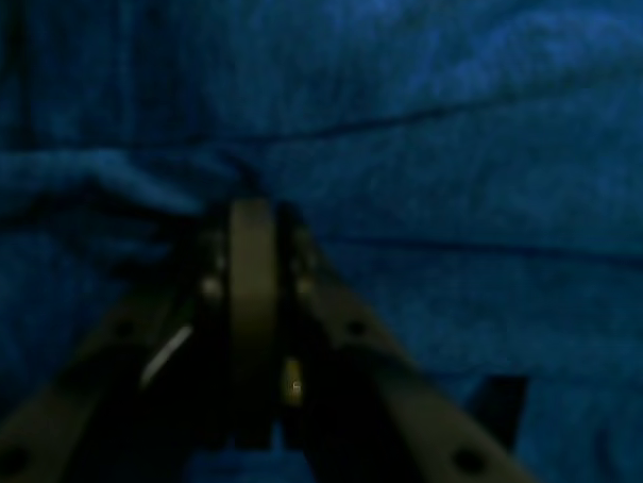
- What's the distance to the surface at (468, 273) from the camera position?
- 5.2 in
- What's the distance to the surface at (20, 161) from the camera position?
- 4.3 in
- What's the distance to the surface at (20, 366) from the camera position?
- 4.0 in
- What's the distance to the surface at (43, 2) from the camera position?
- 4.4 in
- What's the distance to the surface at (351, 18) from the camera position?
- 5.0 in
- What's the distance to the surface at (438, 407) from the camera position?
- 2.9 in
